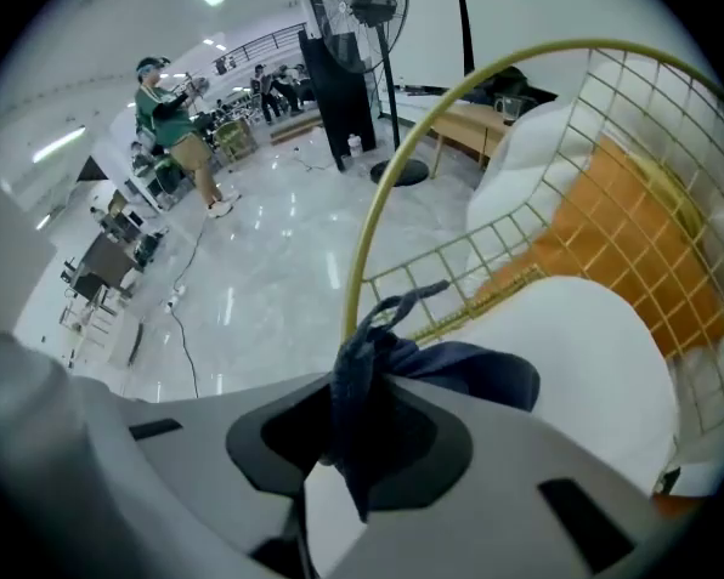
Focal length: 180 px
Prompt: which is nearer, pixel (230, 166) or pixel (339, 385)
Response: pixel (339, 385)

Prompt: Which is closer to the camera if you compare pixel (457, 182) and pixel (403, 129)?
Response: pixel (457, 182)

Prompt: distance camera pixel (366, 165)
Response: 1.29m

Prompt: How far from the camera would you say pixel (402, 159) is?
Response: 0.14m

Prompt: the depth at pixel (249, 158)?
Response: 2.39m

